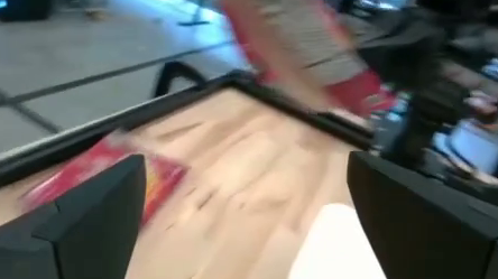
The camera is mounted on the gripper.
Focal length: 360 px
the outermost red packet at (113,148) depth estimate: 0.467 m
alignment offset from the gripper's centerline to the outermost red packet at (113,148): 0.139 m left, then 0.156 m down
